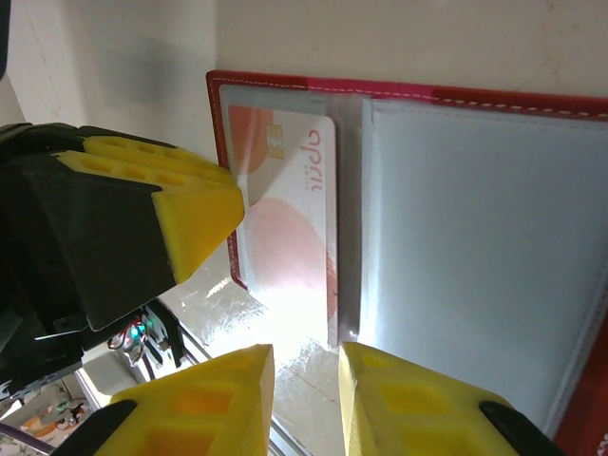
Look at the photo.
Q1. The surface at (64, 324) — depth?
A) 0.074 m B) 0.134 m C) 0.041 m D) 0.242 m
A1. B)

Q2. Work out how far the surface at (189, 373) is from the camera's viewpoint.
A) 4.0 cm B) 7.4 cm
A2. B)

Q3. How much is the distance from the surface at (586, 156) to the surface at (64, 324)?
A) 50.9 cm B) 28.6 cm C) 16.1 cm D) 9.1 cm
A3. C)

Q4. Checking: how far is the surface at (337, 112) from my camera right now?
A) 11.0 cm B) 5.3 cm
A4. A)

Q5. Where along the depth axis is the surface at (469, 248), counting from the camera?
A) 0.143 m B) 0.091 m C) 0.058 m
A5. B)

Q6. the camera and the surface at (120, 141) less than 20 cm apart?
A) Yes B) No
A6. A)

